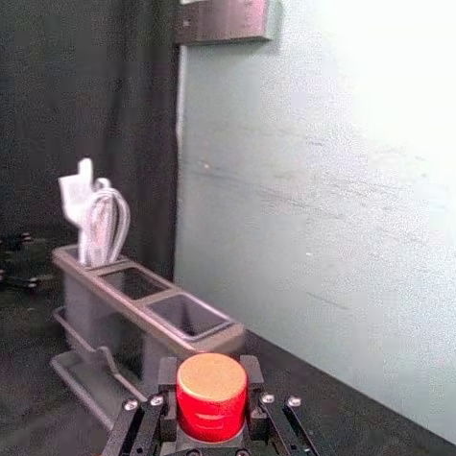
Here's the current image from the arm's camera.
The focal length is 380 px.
Teleop here, how wide is the round red screw cap so I can set the jaws? About 0.023 metres
I'd like the distance from the camera to the round red screw cap. About 0.131 metres
